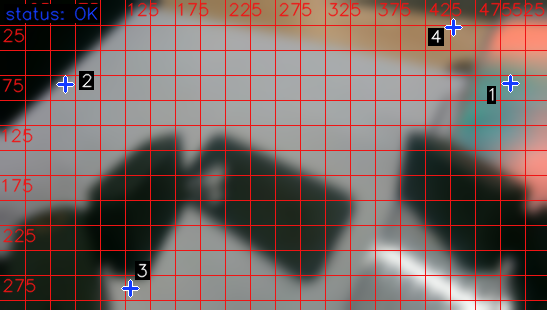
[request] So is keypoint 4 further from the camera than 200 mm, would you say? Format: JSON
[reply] {"result": true}
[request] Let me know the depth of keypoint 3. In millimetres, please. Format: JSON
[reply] {"result_mm": 254}
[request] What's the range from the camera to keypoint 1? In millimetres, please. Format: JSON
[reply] {"result_mm": 155}
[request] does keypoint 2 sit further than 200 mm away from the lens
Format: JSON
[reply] {"result": true}
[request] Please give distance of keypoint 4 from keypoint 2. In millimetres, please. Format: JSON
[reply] {"result_mm": 576}
